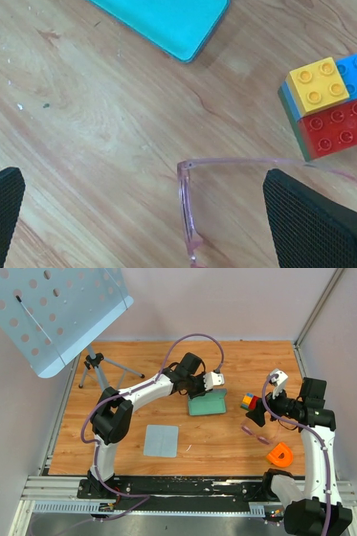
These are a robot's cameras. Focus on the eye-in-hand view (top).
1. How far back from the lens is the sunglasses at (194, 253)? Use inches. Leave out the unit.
12.0
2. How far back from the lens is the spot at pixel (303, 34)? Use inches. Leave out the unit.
14.1
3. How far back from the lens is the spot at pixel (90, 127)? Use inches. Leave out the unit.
14.2
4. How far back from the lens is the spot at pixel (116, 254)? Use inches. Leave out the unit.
13.5
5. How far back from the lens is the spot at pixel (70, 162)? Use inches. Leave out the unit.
14.1
